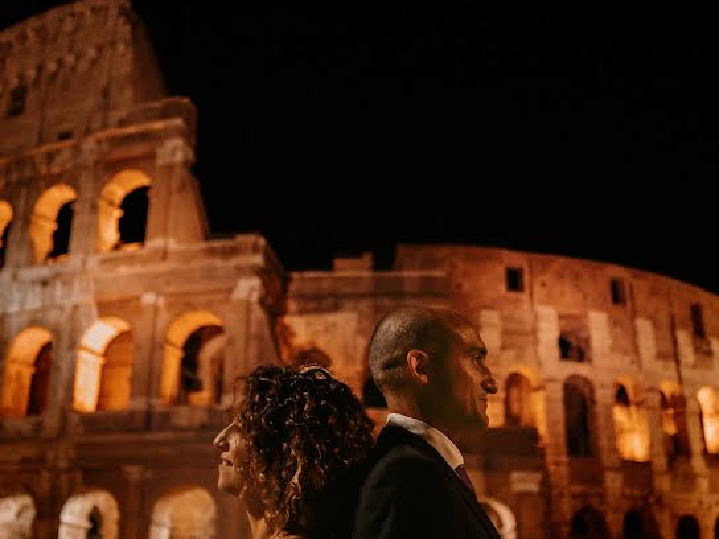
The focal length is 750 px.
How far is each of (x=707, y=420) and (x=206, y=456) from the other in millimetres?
19765

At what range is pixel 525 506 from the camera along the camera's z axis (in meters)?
19.0

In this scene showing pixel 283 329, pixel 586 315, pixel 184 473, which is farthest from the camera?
pixel 586 315

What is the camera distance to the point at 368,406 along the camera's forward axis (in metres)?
19.9

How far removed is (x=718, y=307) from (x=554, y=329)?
29.1ft

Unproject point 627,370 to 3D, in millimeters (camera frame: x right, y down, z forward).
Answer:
(9218, 3501, 25911)

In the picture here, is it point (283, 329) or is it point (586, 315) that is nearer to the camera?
point (283, 329)

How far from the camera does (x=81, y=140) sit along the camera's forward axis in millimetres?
22048

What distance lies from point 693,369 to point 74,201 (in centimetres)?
2214

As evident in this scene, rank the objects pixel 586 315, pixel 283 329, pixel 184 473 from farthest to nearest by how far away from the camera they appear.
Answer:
pixel 586 315
pixel 283 329
pixel 184 473

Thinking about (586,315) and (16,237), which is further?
(586,315)

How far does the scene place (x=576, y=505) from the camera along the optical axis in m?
23.5

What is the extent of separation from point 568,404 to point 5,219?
1967cm

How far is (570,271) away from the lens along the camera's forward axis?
1032 inches

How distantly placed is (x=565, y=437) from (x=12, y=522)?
16604mm

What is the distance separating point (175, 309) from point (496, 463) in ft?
30.4

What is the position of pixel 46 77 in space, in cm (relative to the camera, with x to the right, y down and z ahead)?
(-996, -611, 2374)

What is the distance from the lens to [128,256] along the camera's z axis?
20.1m

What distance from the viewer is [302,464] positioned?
78.3 inches

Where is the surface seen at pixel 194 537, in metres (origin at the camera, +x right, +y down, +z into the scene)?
(-4.43, 7.22, 19.78)

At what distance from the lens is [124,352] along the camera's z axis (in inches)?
852

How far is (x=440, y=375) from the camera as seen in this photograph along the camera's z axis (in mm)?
2133

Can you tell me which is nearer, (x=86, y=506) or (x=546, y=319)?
(x=86, y=506)
